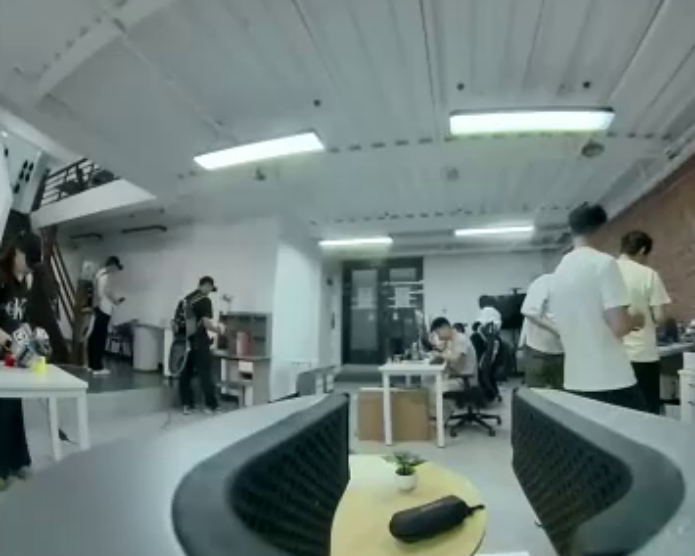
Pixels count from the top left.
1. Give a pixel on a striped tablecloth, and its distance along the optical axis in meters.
No striped tablecloth in view, so I can't say.
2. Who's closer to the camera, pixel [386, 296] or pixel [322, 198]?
Pixel [322, 198]
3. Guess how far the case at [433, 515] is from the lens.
0.49 metres
